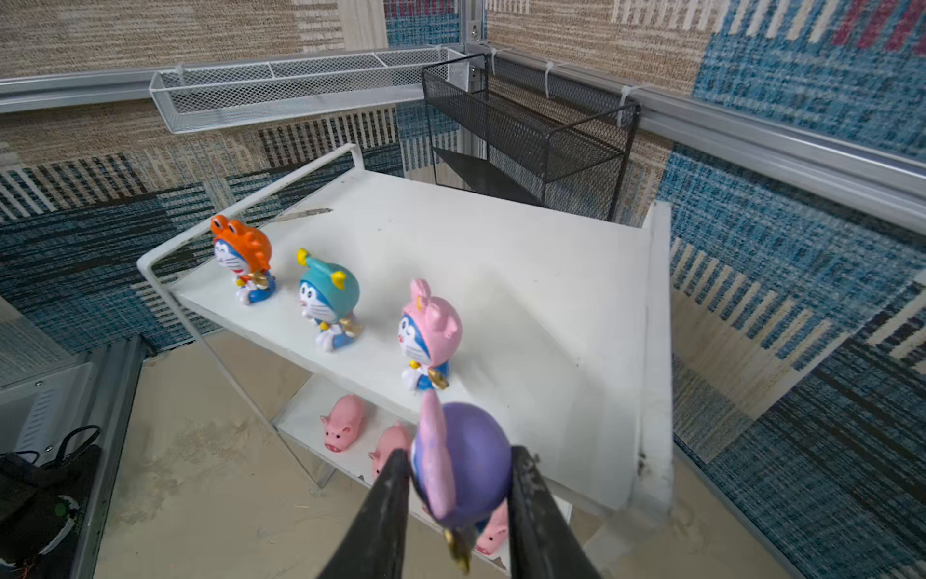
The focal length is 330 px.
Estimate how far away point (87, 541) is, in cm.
40.2
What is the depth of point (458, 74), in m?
0.560
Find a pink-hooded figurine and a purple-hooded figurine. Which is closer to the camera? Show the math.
Pink-hooded figurine: pixel (429, 326), depth ≈ 13.1 cm
Purple-hooded figurine: pixel (461, 449), depth ≈ 7.9 cm
Compare the depths: 7.9 < 13.1
Closer to the camera: purple-hooded figurine
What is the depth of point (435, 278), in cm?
21.7
